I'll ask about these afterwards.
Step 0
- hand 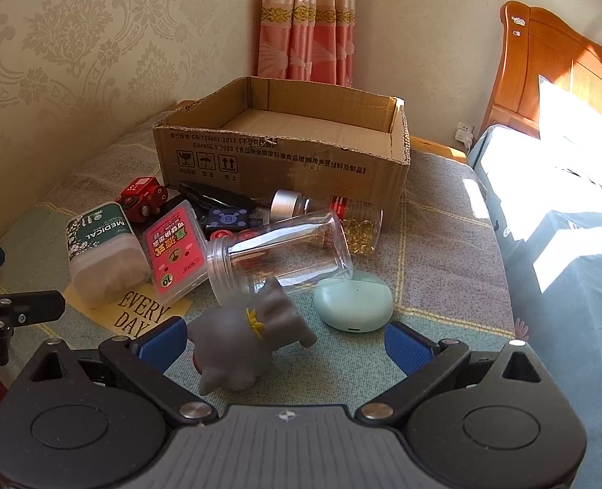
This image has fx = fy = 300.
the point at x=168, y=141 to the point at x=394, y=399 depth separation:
21.8 centimetres
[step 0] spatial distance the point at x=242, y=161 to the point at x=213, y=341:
17.6 centimetres
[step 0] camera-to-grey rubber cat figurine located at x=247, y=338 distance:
16.4 centimetres
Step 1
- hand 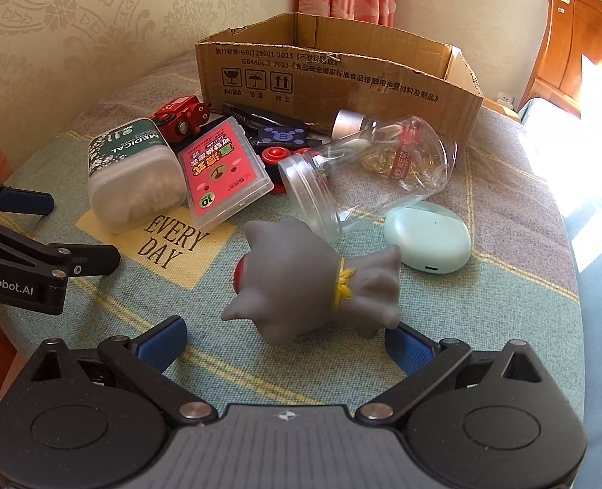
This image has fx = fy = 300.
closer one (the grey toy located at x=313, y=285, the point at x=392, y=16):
the grey toy located at x=313, y=285
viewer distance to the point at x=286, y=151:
20.0 centimetres
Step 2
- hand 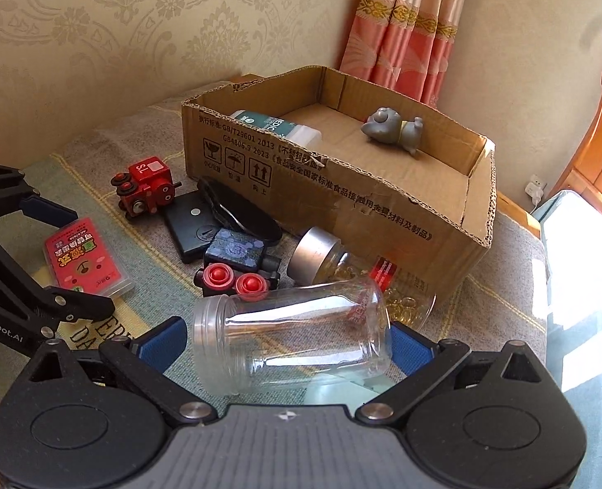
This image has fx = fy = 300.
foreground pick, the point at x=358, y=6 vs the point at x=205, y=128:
the point at x=205, y=128
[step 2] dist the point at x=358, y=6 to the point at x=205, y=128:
76.1 centimetres
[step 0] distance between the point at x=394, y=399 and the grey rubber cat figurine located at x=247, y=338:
11.6 centimetres
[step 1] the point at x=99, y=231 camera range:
18.4 centimetres
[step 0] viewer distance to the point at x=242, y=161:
27.8 centimetres
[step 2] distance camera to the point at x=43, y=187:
23.3 centimetres
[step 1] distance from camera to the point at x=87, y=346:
13.3 centimetres
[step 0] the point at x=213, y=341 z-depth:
16.3 centimetres
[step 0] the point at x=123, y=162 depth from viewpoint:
34.9 centimetres
